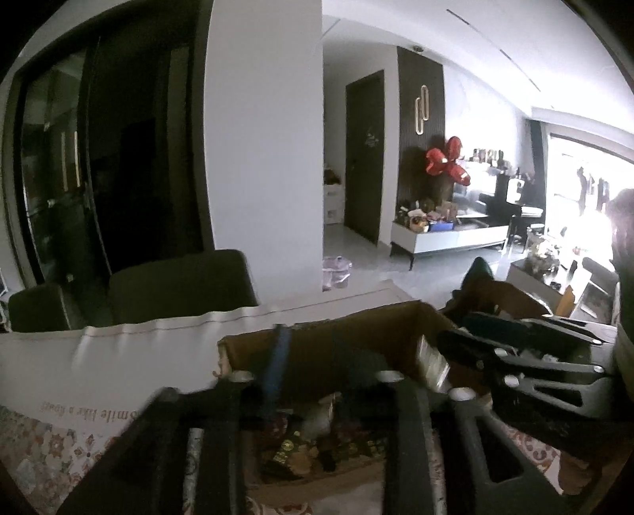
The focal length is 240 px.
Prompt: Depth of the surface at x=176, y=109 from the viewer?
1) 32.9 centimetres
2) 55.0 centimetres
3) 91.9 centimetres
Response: 3) 91.9 centimetres

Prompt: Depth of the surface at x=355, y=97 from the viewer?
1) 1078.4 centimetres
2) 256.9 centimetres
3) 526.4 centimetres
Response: 2) 256.9 centimetres

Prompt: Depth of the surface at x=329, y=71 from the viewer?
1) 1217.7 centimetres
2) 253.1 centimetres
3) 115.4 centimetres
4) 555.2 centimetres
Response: 2) 253.1 centimetres

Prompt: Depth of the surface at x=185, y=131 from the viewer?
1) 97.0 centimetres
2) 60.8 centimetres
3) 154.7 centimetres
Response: 1) 97.0 centimetres

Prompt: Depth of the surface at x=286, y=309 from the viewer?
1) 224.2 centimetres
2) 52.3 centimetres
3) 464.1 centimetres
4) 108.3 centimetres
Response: 2) 52.3 centimetres

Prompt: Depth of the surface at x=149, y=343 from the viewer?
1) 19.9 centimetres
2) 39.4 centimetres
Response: 2) 39.4 centimetres

